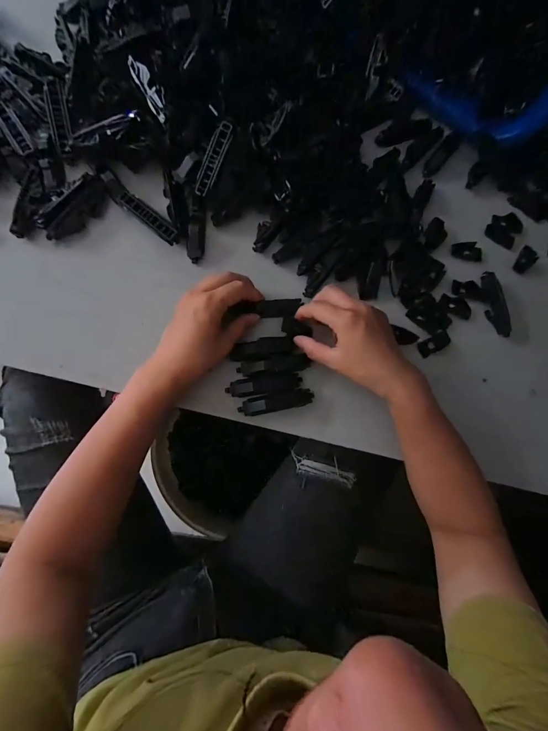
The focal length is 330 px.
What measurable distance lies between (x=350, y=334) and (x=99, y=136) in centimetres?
33.5

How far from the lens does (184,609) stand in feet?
1.25

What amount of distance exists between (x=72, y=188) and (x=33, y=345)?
0.567 ft

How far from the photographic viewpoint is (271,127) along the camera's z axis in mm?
371

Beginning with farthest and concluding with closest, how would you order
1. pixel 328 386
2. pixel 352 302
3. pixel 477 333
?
pixel 477 333
pixel 328 386
pixel 352 302

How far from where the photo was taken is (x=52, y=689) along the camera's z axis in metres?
0.19

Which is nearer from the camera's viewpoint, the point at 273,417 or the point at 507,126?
the point at 273,417

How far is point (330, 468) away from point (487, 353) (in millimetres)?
256

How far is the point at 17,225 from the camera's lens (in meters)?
0.34

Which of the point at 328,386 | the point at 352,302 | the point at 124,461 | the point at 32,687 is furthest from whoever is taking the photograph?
the point at 328,386

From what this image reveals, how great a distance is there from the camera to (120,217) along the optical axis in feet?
1.19

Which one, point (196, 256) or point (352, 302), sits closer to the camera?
point (352, 302)

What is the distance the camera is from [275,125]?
1.221ft

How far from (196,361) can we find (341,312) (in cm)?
14.8

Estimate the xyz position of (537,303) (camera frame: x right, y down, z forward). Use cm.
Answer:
(33.9, -7.9, 42.0)

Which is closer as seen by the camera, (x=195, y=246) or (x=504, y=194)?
(x=195, y=246)

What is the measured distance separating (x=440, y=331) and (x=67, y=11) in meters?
0.58

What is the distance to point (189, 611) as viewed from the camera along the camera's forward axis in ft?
1.23

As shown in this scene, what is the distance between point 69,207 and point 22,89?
0.14 meters

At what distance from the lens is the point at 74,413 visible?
15.51 inches

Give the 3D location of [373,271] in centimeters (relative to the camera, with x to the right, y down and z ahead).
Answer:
(11.7, -11.0, 38.5)

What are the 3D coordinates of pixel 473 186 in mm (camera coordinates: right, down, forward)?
(266, -238, 434)

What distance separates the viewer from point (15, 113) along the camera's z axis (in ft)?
1.15
